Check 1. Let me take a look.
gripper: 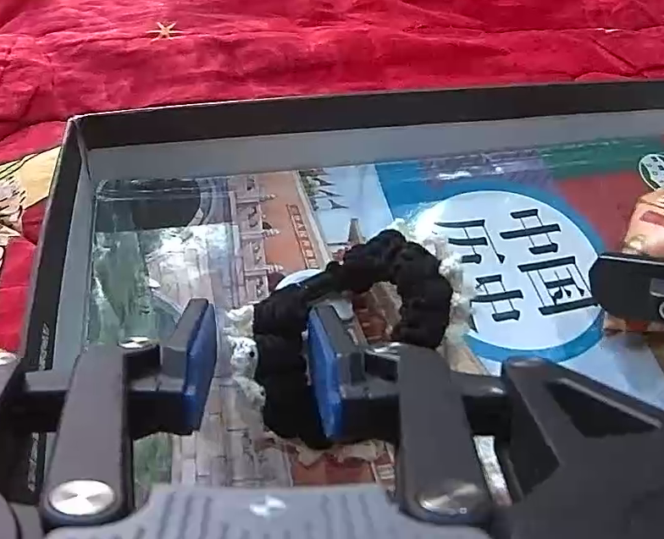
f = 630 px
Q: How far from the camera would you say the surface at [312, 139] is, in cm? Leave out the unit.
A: 23.0
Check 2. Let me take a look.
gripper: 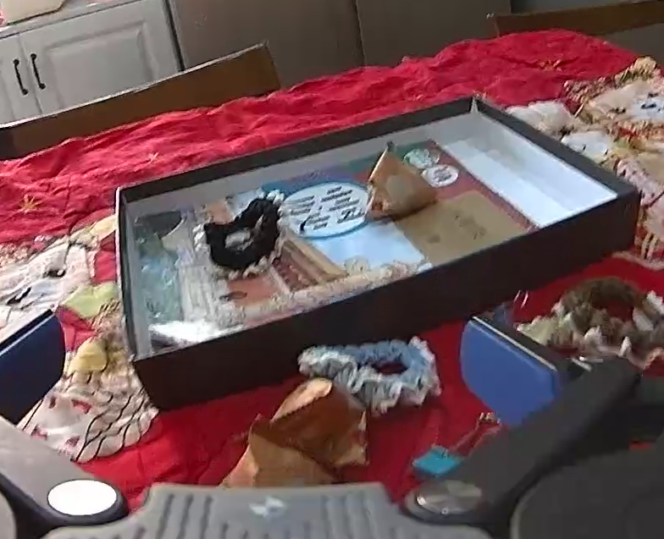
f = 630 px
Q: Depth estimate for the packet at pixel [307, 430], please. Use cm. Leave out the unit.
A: 27.0
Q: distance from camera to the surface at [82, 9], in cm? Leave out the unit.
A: 161.3
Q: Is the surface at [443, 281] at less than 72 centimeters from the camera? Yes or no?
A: Yes.
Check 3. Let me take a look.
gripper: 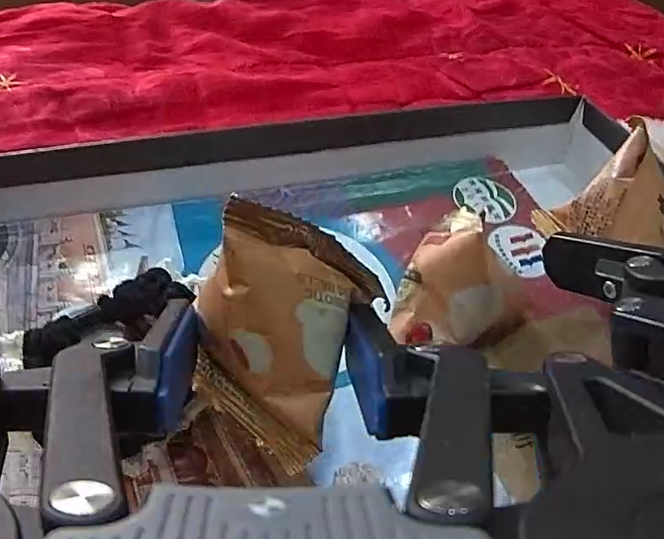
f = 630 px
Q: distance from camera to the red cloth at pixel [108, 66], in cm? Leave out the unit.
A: 33.6
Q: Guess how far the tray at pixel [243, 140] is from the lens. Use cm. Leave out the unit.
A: 24.4
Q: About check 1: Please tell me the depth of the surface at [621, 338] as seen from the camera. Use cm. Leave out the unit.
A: 19.6
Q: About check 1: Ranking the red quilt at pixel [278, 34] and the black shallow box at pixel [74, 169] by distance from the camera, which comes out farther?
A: red quilt
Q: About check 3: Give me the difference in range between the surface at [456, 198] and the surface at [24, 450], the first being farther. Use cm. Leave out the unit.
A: 10.8
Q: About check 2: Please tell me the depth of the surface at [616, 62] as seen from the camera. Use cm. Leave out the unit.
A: 64.1
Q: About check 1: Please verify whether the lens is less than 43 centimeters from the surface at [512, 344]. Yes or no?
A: Yes.
